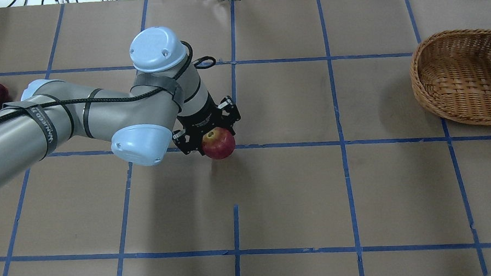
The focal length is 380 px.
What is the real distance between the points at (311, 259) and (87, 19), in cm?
87.4
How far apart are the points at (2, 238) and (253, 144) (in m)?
0.586
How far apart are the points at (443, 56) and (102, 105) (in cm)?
82.3
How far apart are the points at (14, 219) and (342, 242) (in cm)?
70.5
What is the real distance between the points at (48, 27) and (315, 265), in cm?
93.5
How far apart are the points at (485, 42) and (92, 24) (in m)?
1.003
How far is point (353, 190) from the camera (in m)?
0.828
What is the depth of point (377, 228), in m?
0.791
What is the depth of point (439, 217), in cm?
79.5
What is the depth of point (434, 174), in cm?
83.2
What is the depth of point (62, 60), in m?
1.016
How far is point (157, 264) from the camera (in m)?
0.785
